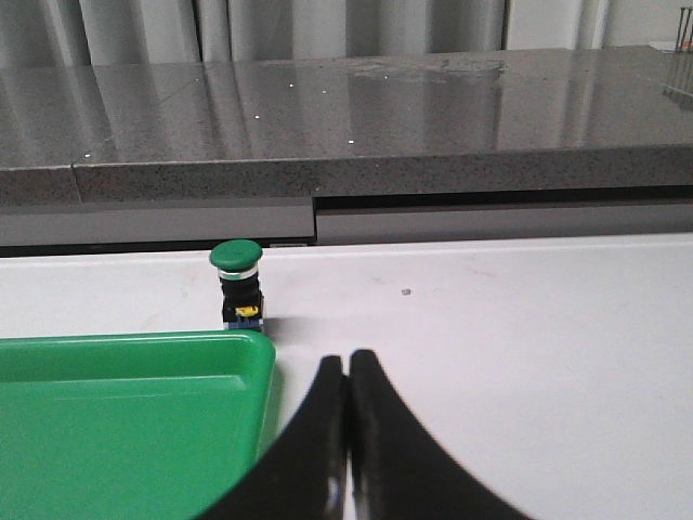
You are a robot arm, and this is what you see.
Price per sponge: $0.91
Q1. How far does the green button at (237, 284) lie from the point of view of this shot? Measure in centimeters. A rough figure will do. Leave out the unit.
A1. 39

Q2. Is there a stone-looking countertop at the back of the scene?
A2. Yes, a dark, shiny stone-looking countertop runs across the back.

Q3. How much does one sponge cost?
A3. $0.91 per sponge

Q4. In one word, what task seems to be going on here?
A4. Manipulation

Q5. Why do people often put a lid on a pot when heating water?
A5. A lid traps heat, so the water boils faster.

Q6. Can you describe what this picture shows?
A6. A dark gripper reaches over a white surface holding a green tray and a small black object with a round green top, with a dark, glossy countertop behind.

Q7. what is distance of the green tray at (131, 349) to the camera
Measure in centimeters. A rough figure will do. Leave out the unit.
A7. 38

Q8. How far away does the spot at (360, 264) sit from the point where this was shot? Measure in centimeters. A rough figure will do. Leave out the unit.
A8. 52

